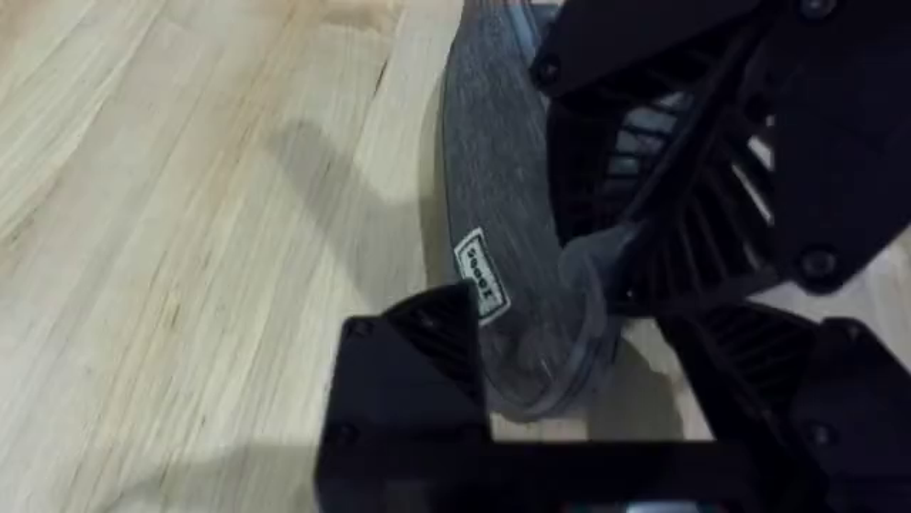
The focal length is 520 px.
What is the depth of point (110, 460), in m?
0.22
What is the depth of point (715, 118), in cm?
11.2
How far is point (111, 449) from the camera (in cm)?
21.8
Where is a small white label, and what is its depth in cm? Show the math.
Position in the image: (473, 257)
Opposite edges: (465, 237), (497, 316)
Span in the image = √((497 - 465)² + (316 - 237)²) = 85 px
Actual span ≈ 3.7 cm
Distance from the camera = focal length · actual span / span in the image = 520 · 3.7 / 85 = 22.6 cm
